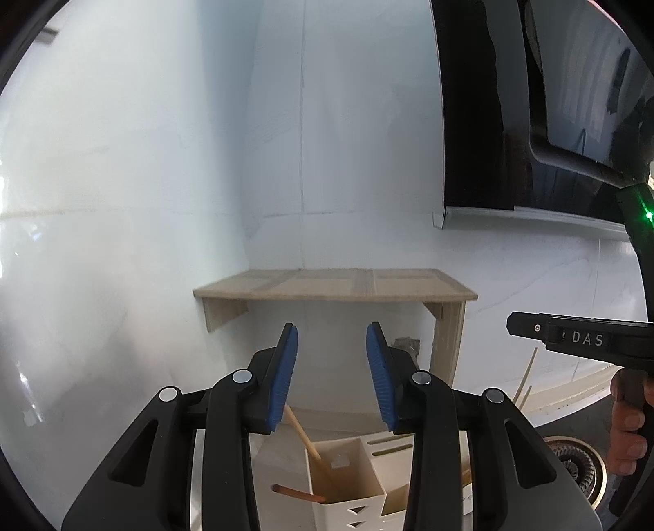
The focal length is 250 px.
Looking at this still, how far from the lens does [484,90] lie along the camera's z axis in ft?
0.59

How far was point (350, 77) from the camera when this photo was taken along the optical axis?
0.31 m

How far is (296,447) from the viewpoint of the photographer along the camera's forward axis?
0.36m

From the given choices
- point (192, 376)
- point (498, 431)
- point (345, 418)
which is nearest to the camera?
point (498, 431)

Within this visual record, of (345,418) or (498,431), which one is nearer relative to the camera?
(498,431)

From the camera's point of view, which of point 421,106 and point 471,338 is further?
point 471,338

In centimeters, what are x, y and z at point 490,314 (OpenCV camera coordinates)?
(25.9, 6.9, 34.2)

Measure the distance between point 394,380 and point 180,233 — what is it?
244 millimetres

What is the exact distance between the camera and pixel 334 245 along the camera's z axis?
0.36 m

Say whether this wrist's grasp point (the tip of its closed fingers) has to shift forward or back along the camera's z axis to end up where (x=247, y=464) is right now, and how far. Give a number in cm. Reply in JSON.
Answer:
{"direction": "back", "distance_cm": 8.8}

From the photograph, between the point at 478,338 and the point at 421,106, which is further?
the point at 478,338

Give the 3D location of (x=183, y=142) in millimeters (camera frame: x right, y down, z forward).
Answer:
(-159, -141, 211)

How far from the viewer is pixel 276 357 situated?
8.5 centimetres

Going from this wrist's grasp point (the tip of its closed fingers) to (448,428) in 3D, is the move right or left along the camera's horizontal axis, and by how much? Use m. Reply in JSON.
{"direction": "right", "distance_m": 0.033}

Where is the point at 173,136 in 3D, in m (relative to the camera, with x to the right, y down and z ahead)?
(-0.163, -0.141, 0.193)

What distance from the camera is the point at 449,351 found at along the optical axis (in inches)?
10.07

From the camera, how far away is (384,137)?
0.33 m

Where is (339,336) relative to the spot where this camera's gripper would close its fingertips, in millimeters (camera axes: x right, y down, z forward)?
(15, 66, 254)

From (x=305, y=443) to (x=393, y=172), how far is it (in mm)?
350

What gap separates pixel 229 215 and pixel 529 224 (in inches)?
18.37

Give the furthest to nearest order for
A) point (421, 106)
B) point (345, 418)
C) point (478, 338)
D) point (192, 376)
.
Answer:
1. point (345, 418)
2. point (478, 338)
3. point (421, 106)
4. point (192, 376)

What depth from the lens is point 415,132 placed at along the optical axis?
12.44 inches

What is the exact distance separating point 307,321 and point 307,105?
346 mm

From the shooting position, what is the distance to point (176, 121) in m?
0.19

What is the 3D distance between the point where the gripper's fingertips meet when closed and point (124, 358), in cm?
17.3

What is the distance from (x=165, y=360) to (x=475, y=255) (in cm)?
41.9

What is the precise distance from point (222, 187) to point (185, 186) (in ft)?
0.26
